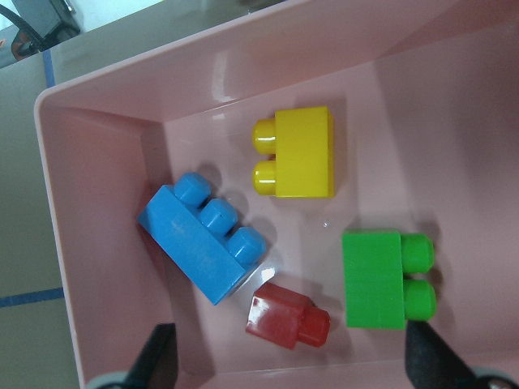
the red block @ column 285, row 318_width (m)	0.039
